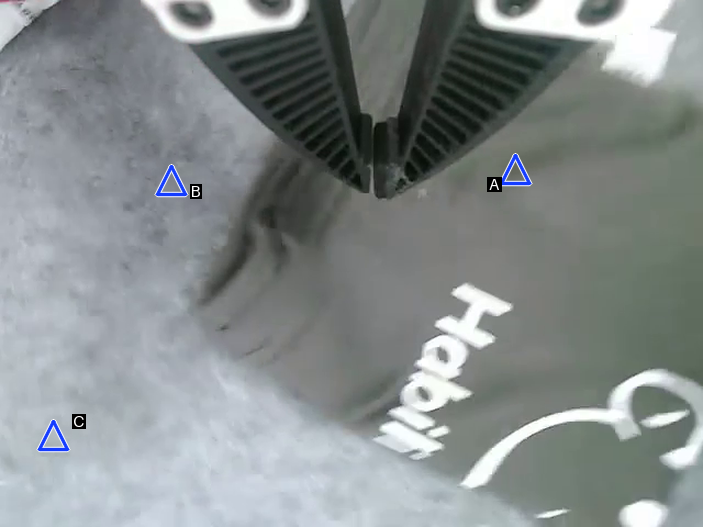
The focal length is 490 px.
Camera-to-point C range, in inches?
8.5in.
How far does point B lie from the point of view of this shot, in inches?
8.3in.
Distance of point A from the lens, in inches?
7.3in.
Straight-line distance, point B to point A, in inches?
5.5in.
